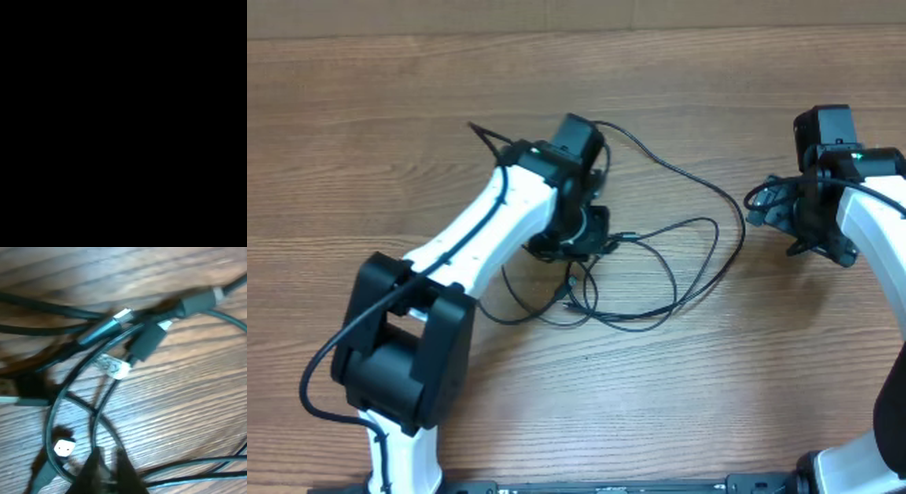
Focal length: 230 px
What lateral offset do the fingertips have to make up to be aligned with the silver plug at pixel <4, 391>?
4.8 centimetres to the left

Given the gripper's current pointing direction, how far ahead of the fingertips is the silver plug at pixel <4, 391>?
approx. 2.2 centimetres

